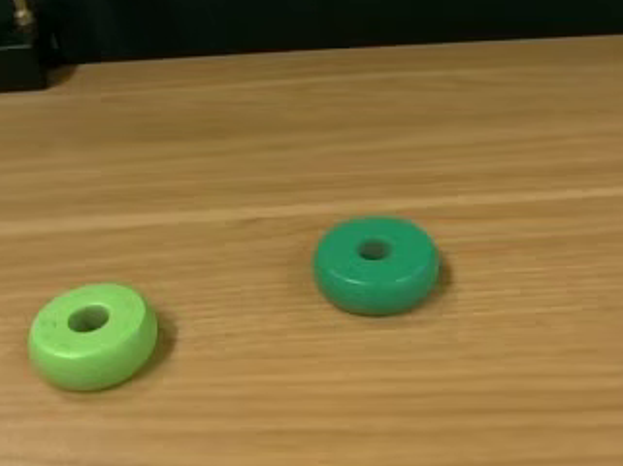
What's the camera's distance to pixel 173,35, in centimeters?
Depth: 72.3 cm.

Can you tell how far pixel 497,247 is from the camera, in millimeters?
I'd estimate 378 mm.

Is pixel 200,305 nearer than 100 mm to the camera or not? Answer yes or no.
No

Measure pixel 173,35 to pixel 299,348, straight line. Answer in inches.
That's roughly 18.8 in.

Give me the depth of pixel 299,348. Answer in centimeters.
It's about 32.8 cm away.

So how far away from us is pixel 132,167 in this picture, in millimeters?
Somewhere near 469 mm.

